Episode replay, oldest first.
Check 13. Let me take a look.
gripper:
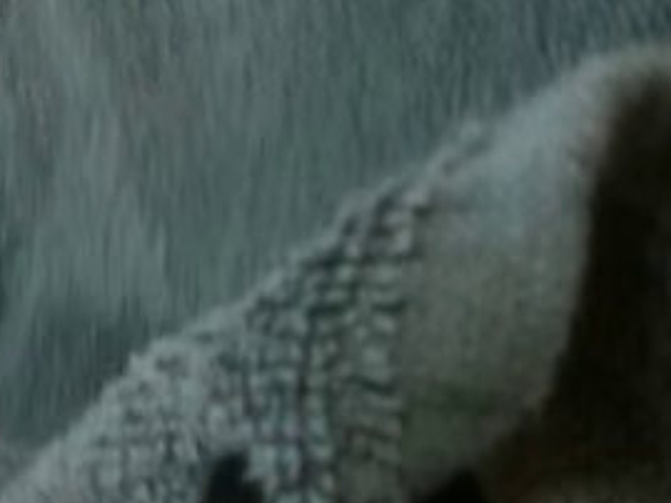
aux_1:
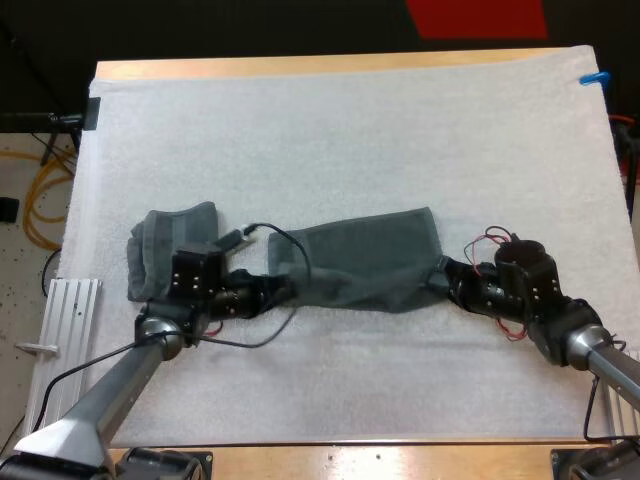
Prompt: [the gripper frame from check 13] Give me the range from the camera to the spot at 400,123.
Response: The spot at 400,123 lies at roughly 21.2 cm from the camera.

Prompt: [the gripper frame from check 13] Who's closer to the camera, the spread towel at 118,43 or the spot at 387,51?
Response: Comparing how far the spread towel at 118,43 and the spot at 387,51 are from the camera, the nearer is the spot at 387,51.

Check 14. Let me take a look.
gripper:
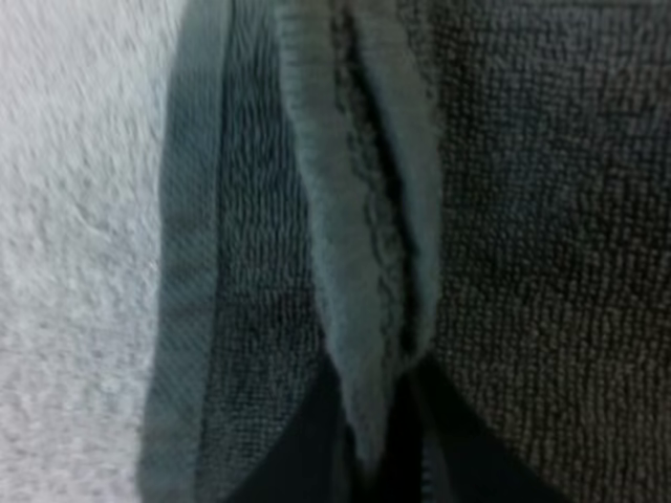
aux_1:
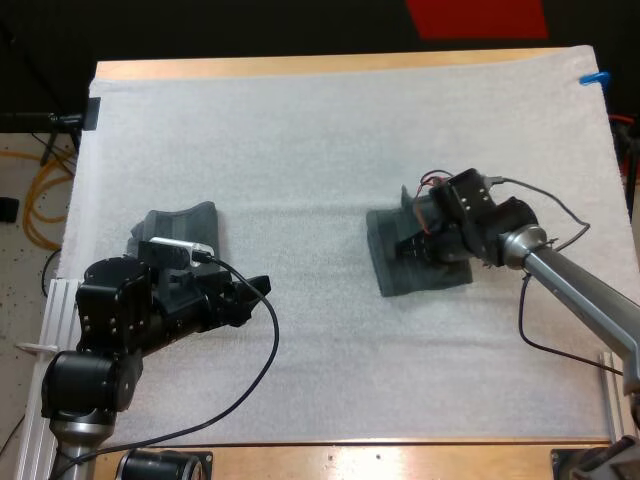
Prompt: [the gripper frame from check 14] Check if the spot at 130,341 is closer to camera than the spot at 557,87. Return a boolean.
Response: False

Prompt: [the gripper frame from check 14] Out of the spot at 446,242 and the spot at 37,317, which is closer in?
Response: Comparing the spot at 446,242 with the spot at 37,317, the nearer to the camera is the spot at 446,242.

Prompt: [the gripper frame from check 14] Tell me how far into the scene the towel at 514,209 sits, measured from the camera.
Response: Measured from the camera, the towel at 514,209 is 13.7 cm away.

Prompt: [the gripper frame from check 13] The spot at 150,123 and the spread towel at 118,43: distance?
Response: The real-world distance between the spot at 150,123 and the spread towel at 118,43 is approximately 1.5 cm.

